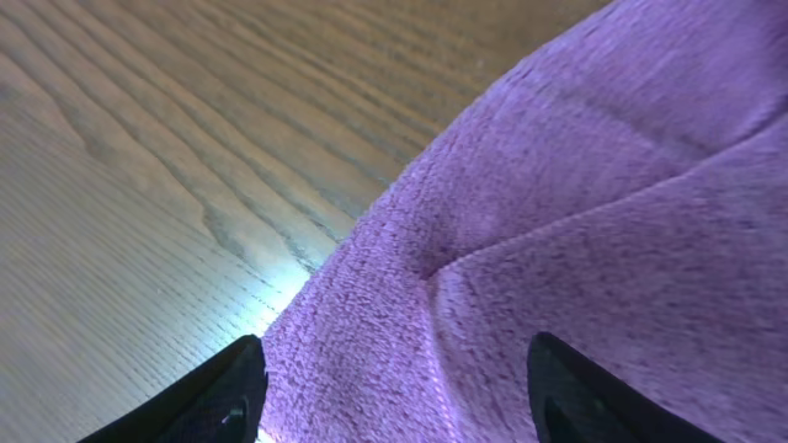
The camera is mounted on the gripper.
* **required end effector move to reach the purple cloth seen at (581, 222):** right by 0.063 meters / up by 0.016 meters / forward by 0.047 meters
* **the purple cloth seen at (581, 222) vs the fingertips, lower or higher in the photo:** higher
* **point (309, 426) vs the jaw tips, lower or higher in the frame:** lower
